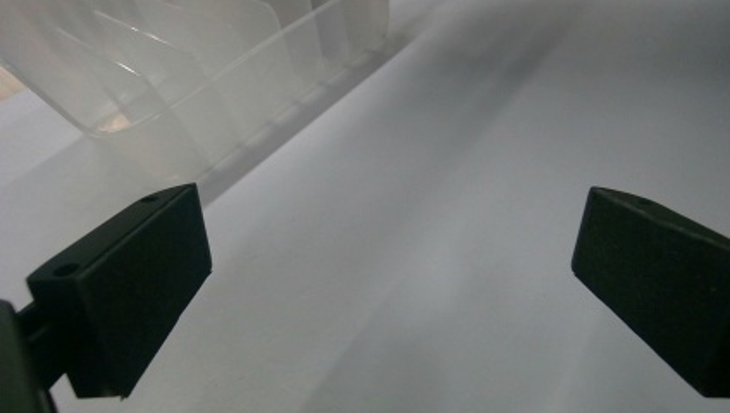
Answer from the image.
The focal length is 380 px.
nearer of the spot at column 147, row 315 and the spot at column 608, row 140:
spot at column 147, row 315
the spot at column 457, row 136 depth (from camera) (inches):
8.4
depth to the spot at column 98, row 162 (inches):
9.7
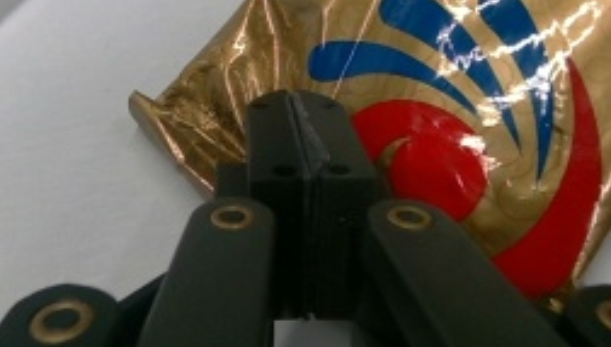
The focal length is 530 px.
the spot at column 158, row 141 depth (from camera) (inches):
4.3
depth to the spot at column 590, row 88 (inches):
3.7
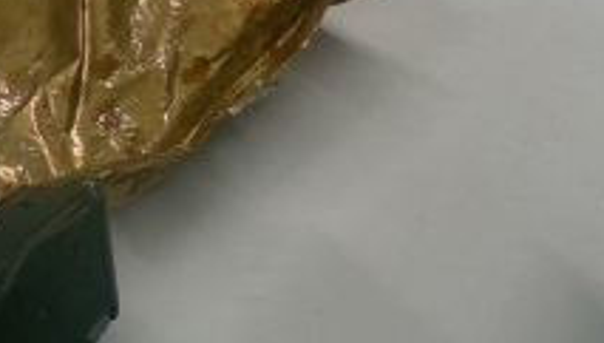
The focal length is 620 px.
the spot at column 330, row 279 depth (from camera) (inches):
5.0
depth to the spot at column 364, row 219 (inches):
5.2
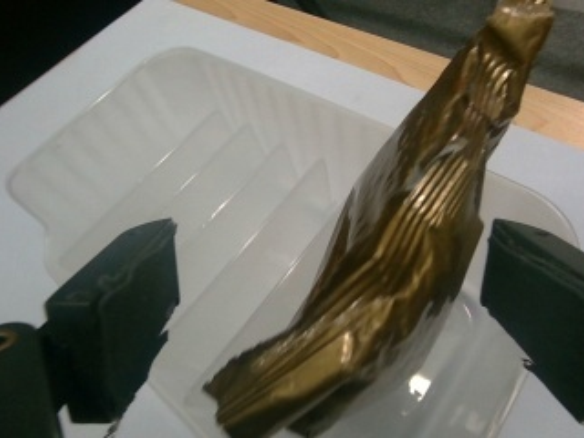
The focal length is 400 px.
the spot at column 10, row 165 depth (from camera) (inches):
13.6
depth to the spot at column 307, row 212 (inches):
8.6
